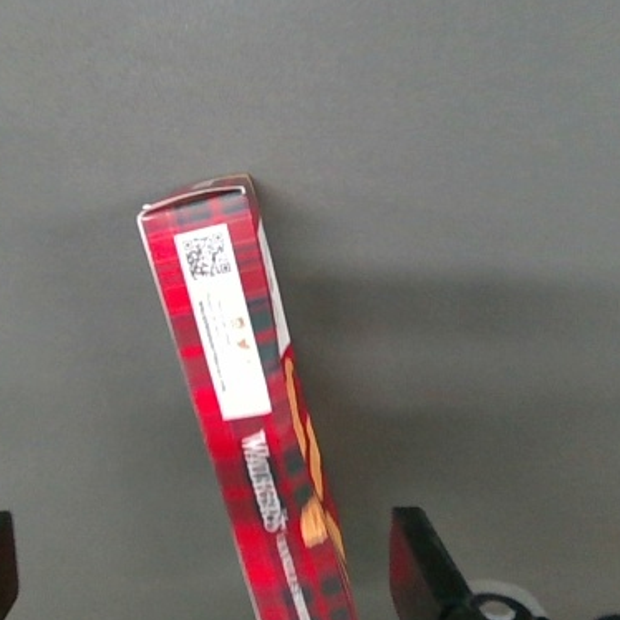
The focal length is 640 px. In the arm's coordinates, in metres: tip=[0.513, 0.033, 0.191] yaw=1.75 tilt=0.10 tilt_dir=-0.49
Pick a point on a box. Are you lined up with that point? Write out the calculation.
Box: pixel (249, 400)
Going straight down, the gripper lands at: (223, 399)
Error right in the picture ≈ 0.010 m
Error up in the picture ≈ 0.000 m
Picture right, in the arm's axes = (cos(yaw), sin(yaw)) = (cos(1.75), sin(1.75)) = (-0.178, 0.984)
Picture up, in the arm's axes = (-sin(yaw), cos(yaw)) = (-0.984, -0.178)
Move = error right · picture right + error up · picture up = 0.010 · (-0.178, 0.984) + 0.000 · (-0.984, -0.178) = (-0.002, 0.010) m
New position = tip + move = (0.513, 0.033) + (-0.002, 0.010) = (0.511, 0.043) m
Length of the move = √((-0.002)² + 0.010²) = 0.010 m
Lined up (within 0.02 m)? 0.010 < 0.02, so yes
